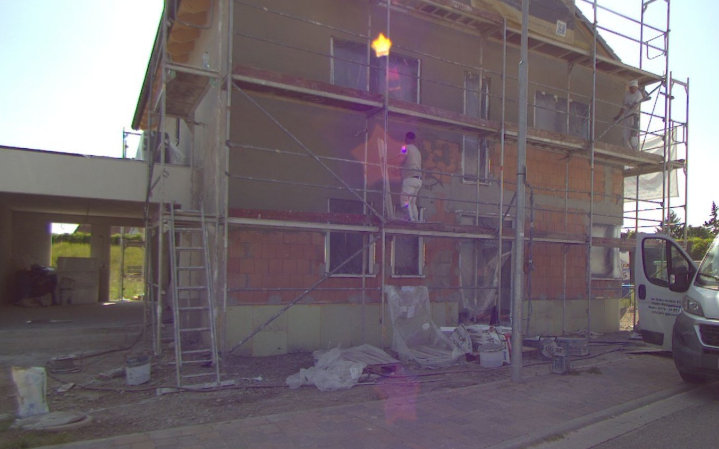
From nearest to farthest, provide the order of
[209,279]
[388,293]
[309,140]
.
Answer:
1. [209,279]
2. [388,293]
3. [309,140]

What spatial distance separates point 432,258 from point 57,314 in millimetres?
7678

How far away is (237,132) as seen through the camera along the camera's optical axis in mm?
8946

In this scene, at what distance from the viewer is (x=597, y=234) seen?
37.1 ft

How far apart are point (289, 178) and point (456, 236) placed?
3688mm

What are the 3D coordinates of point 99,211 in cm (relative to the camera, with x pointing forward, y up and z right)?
(1695, 34, -791)

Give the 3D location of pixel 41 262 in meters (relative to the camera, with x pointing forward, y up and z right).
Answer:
(15.15, -1.03, -8.62)

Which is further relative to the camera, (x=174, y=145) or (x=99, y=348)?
(x=174, y=145)

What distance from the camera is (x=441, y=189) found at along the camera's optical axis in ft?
35.0

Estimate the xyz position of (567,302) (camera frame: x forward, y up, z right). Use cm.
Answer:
(1223, -182, 505)

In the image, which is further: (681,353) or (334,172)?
(334,172)

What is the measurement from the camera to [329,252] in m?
11.0

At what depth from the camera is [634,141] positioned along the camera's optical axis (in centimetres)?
1193

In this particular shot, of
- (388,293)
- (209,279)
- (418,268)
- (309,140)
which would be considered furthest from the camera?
(418,268)

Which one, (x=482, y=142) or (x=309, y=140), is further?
(x=482, y=142)

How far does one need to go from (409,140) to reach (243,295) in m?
3.84

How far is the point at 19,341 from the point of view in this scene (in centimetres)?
922

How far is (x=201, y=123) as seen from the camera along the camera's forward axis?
10.6 m

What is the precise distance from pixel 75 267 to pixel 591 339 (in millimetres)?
13916

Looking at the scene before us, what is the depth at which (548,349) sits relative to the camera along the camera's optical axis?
824 centimetres

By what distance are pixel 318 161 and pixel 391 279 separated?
2596 millimetres

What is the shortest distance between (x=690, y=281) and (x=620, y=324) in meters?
7.15

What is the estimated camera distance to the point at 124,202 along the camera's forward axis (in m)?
14.2
